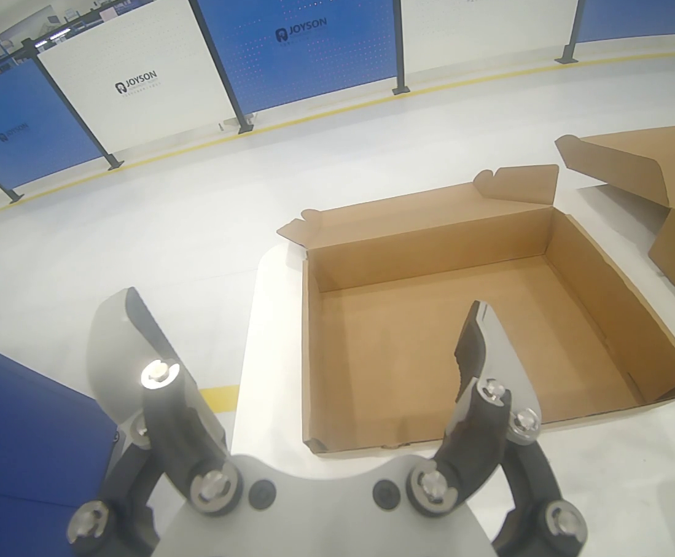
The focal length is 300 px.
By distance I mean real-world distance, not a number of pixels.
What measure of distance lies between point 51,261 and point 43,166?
1964 millimetres

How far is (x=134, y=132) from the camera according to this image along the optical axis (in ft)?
10.07

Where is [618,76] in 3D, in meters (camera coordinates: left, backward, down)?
(-2.386, -2.359, -1.721)

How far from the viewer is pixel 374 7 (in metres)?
2.35

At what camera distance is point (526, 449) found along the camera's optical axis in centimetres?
7.5

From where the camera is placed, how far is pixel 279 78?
276.7cm

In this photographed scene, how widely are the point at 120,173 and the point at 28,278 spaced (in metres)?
1.54

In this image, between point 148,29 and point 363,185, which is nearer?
point 363,185

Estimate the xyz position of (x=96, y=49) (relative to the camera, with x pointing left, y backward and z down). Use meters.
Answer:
(2.144, -2.422, -2.045)

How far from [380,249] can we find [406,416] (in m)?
0.20

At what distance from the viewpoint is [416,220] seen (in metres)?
0.42

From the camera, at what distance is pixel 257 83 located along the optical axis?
109.87 inches

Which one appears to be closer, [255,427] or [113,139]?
[255,427]

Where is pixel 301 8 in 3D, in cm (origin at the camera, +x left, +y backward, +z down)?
(29.0, -232.3, -216.8)

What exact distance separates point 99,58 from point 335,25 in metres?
2.14

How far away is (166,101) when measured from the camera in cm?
285.2

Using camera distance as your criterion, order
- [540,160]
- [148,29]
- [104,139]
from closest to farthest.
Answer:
[540,160], [148,29], [104,139]

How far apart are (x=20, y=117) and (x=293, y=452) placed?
445.0cm

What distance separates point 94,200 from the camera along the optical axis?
109.20 inches

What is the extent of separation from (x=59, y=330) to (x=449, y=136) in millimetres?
2869

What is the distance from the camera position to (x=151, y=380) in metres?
0.07

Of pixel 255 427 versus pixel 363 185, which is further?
pixel 363 185

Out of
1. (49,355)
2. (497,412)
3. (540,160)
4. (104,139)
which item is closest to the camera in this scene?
(497,412)
